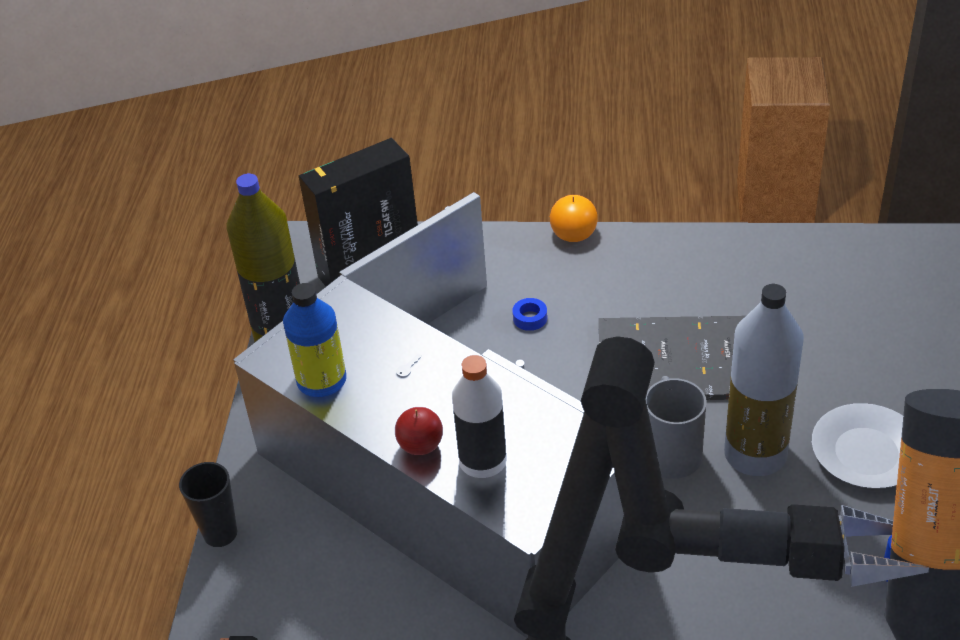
<question>Assess if the surface at x=508, y=173 is at a larger distance from the camera than the plate at x=860, y=444.
(A) Yes (B) No</question>
<answer>(A) Yes</answer>
<question>distance from the mug at x=677, y=436 to the plate at x=860, y=444?
(A) 28 cm (B) 59 cm</question>
<answer>(A) 28 cm</answer>
<question>Tell me if the bottle at x=262, y=256 is beyond 360 cm from the camera.
(A) Yes (B) No</question>
<answer>(B) No</answer>
<question>Nearer to camera: the mug at x=677, y=436, or the surface at x=360, y=210?
(A) the mug at x=677, y=436 (B) the surface at x=360, y=210</question>
<answer>(A) the mug at x=677, y=436</answer>
<question>Tell me how much more distant the surface at x=736, y=317 is than the surface at x=499, y=582.
(A) 26 cm (B) 64 cm (C) 100 cm (D) 41 cm</question>
<answer>(D) 41 cm</answer>
<question>How far from the surface at x=654, y=405 is the bottle at x=262, y=256?
(A) 60 cm (B) 85 cm</question>
<answer>(A) 60 cm</answer>
<question>How far does the surface at x=654, y=405 lie from the point of view of this shot?
(A) 300 cm (B) 130 cm (C) 198 cm</question>
<answer>(C) 198 cm</answer>
